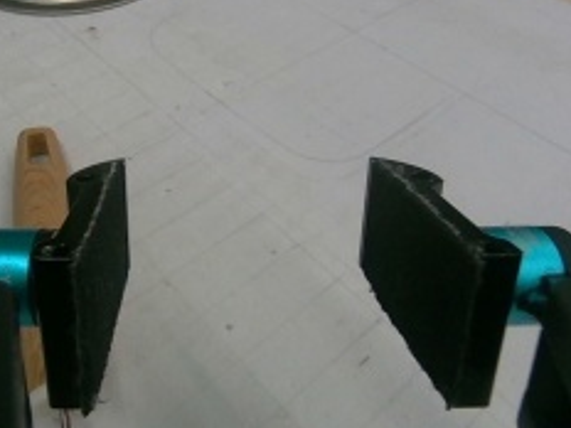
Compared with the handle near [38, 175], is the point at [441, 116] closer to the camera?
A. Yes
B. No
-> B
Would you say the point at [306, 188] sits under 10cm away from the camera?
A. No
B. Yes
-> A
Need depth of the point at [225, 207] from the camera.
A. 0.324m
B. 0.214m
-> B
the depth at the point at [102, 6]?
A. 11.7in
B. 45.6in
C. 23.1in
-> A
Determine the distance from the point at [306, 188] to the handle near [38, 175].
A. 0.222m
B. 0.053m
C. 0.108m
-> C
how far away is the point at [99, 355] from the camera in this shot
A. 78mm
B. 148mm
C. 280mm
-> A
